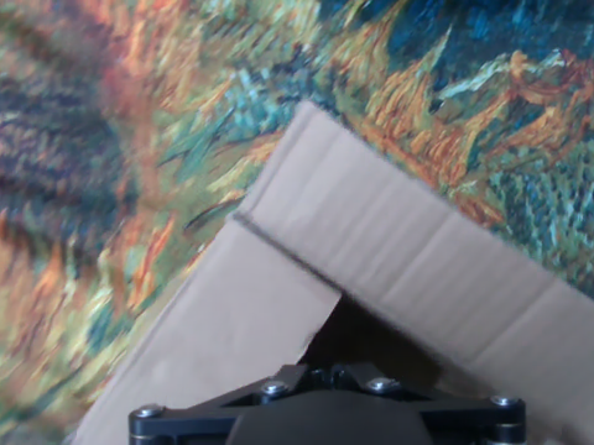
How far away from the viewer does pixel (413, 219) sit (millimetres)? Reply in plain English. Judging by eye, pixel (413, 219) is 203 mm from the camera.
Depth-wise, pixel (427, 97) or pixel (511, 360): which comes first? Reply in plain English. Measured from the camera, the closer of pixel (427, 97) and pixel (511, 360) is pixel (511, 360).
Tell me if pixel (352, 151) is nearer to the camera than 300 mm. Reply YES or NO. YES
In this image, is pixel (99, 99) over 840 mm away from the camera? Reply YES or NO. NO
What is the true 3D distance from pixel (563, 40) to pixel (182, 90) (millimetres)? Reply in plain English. The distance from pixel (563, 40) to pixel (182, 90) is 274 mm.
